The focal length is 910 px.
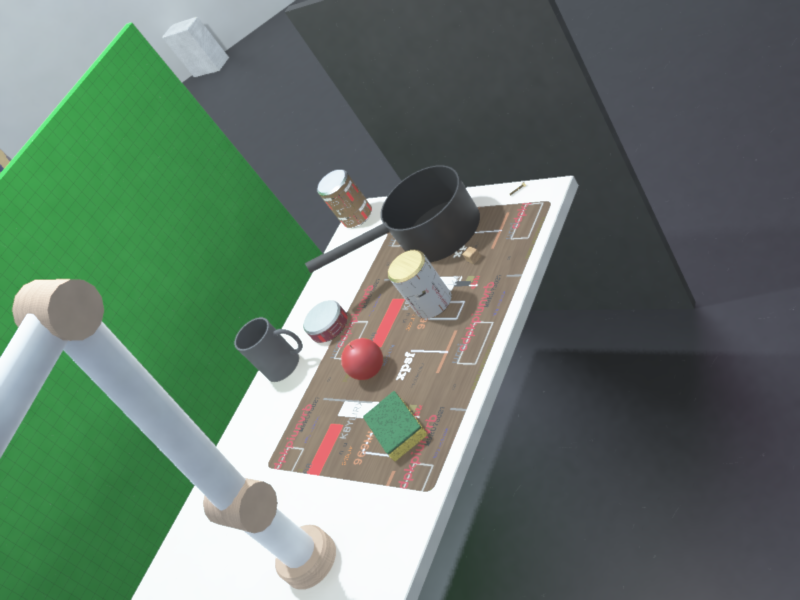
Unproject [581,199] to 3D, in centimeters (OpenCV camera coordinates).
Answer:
(39.7, -22.0, 198.1)

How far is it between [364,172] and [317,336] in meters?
1.666

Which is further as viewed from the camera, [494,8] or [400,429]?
[494,8]

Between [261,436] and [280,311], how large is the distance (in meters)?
0.550

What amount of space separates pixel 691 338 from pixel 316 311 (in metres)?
0.896

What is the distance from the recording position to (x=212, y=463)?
1213mm

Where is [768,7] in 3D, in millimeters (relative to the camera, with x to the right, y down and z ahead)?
(1109, -881, 2726)

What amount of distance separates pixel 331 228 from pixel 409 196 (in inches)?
54.52

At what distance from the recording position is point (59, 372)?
5.578 ft

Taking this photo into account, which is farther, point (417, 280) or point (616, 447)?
point (616, 447)

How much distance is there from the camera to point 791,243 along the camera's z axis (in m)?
2.112

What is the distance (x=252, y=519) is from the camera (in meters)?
1.253

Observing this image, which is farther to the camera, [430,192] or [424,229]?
[430,192]

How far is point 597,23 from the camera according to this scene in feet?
10.339

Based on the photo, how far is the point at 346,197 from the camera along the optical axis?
6.190 feet

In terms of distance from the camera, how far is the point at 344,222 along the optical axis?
6.344 ft

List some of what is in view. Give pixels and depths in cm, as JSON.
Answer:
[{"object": "pot", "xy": [415, 210], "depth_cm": 182.4}]

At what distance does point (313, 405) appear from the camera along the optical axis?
1633 mm
